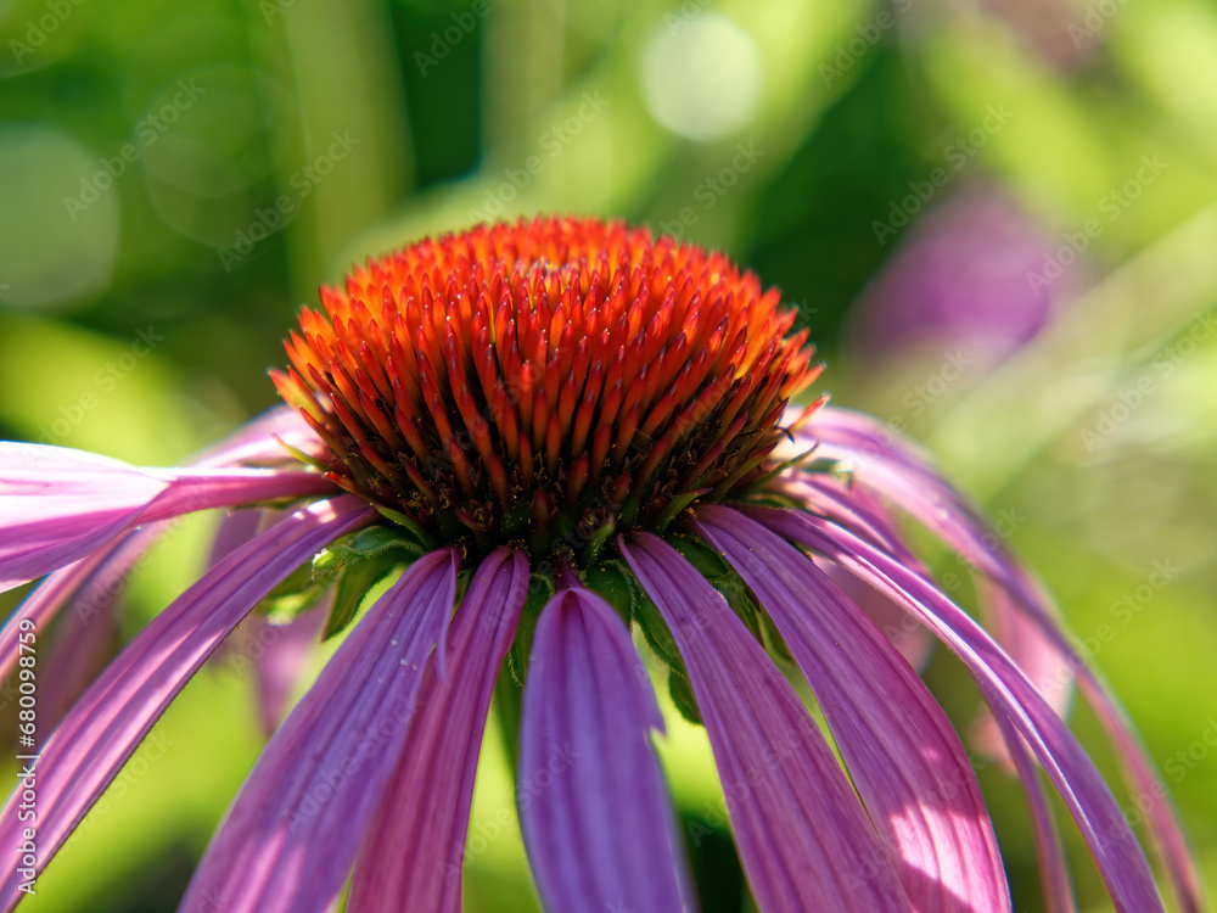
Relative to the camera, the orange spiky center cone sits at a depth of 8.3cm.
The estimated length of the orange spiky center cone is 3.4cm.
